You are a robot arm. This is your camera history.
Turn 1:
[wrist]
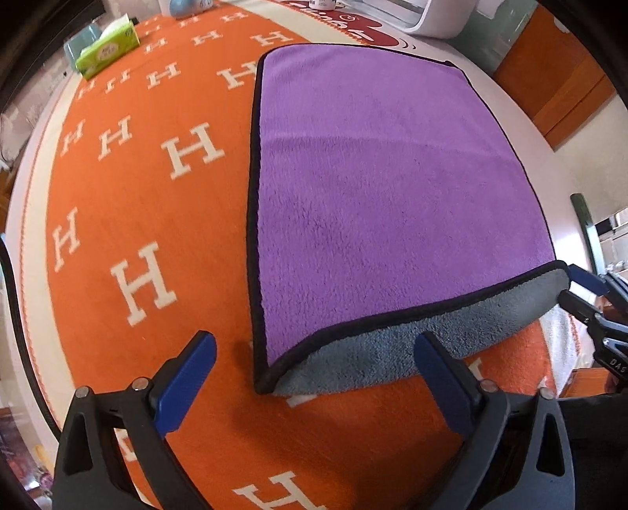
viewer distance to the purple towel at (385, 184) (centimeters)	16
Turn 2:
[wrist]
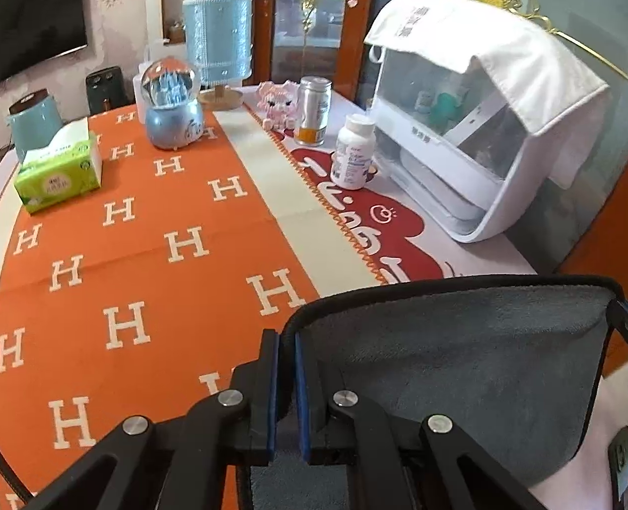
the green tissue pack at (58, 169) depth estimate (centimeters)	30
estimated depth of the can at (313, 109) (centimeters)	45
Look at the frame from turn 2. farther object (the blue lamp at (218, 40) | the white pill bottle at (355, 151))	blue lamp
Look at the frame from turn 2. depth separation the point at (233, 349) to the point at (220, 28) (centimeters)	19
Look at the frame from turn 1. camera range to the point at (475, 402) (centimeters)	6
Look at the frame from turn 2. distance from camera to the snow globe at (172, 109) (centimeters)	41
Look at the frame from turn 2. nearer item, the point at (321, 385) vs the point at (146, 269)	point at (321, 385)
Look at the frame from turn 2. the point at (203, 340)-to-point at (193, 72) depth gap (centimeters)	15
